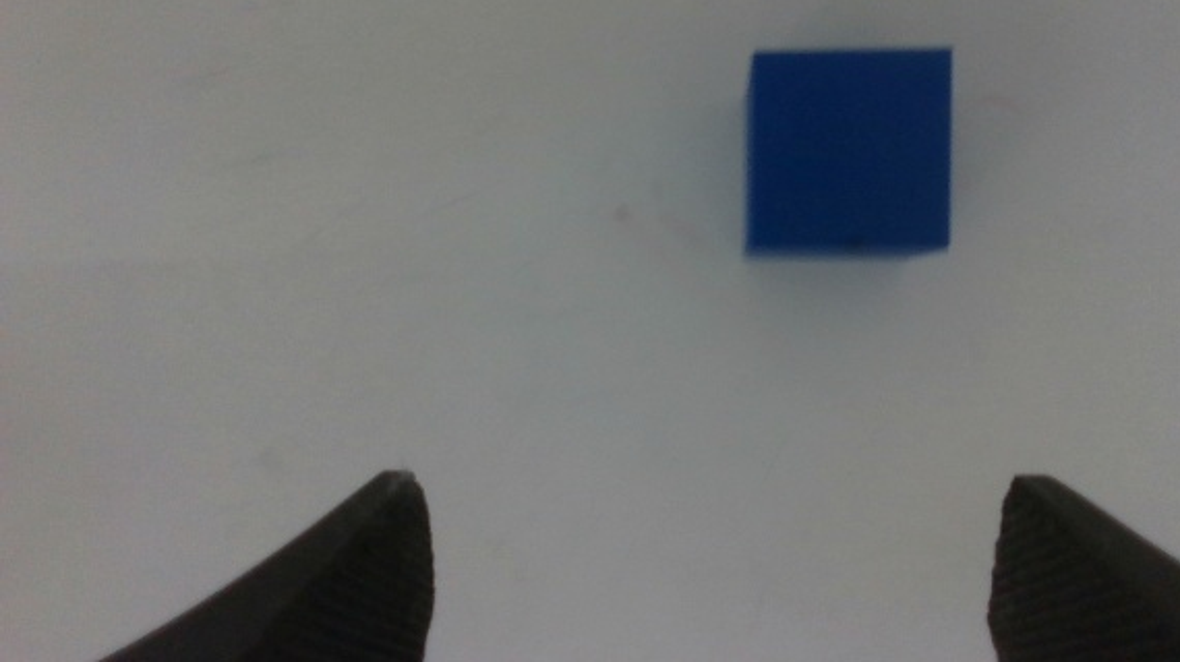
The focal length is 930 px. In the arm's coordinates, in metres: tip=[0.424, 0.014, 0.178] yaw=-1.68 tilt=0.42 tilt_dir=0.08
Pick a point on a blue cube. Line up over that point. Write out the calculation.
Blue cube: pixel (849, 125)
Spot straight below the gripper: (731, 421)
Error right in the image ~ 0.030 m
Error up in the image ~ 0.081 m
Image right, in the arm's axes = (cos(yaw), sin(yaw)) = (cos(-1.68), sin(-1.68)) = (-0.109, -0.994)
Image up, in the arm's axes = (-sin(yaw), cos(yaw)) = (0.994, -0.109)
Move = error right * image right + error up * image up = 0.030 * (-0.109, -0.994) + 0.081 * (0.994, -0.109) = (0.077, -0.039) m
Target = tip + move = (0.424, 0.014) + (0.077, -0.039) = (0.501, -0.025) m
Length of the move = sqrt(0.077**2 + (-0.039)**2) = 0.086 m
Lined up already (within 0.02 m)? 0.086 >= 0.02, so no
